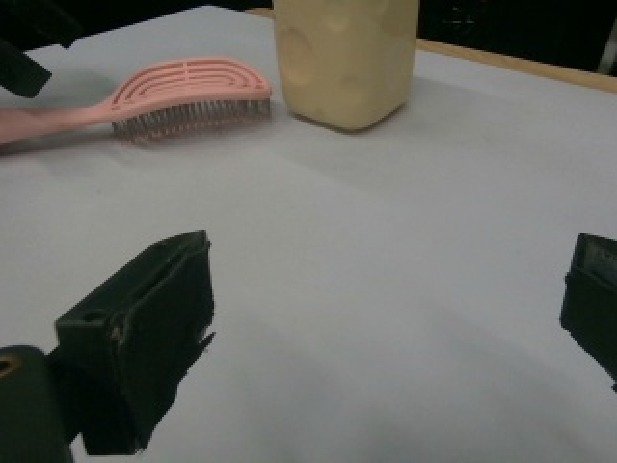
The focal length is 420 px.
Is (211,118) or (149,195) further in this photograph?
(211,118)

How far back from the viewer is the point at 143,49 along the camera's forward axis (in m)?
0.487

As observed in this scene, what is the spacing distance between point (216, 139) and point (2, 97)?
0.762 ft

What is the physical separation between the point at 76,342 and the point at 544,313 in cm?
17.4

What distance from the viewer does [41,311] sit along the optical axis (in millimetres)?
200

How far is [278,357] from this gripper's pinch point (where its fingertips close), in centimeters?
7.9

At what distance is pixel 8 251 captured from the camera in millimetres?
234

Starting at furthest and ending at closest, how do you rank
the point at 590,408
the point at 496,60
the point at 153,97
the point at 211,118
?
the point at 496,60
the point at 211,118
the point at 153,97
the point at 590,408

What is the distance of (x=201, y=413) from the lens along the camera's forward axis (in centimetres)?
15.5

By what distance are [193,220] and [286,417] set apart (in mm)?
128

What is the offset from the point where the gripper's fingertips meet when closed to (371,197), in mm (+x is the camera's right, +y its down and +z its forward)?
(19, -26, 133)

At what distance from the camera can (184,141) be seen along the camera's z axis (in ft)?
1.025

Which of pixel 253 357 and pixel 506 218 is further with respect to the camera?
pixel 506 218

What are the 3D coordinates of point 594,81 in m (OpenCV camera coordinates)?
(0.285, -0.149, 0.392)

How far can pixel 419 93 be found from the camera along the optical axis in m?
0.350

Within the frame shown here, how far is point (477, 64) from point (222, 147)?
0.265 metres

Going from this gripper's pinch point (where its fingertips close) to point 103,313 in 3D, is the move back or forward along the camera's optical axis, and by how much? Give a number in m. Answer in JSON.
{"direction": "back", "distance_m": 0.047}

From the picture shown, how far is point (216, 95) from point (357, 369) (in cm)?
21.7

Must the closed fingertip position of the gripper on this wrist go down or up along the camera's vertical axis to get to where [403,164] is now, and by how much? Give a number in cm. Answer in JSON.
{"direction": "up", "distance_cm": 5.0}

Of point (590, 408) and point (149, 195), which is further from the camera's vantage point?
point (149, 195)

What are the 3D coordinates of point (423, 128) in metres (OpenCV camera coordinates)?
(0.085, -0.076, 0.303)

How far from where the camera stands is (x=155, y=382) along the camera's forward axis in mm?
72

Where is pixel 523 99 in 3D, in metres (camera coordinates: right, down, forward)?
(0.178, -0.109, 0.331)

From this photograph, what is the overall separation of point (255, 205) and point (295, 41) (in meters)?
0.117

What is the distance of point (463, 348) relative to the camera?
0.537 feet

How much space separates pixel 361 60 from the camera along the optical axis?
26.5cm

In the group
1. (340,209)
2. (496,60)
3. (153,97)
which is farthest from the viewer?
(496,60)
